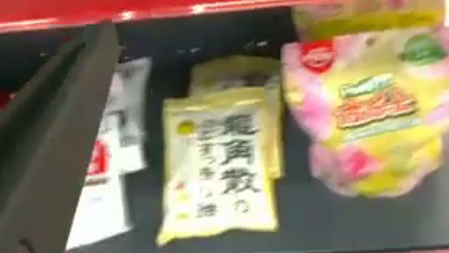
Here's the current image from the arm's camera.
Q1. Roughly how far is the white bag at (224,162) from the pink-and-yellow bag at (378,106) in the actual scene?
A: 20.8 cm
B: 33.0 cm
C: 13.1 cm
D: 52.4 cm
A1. A

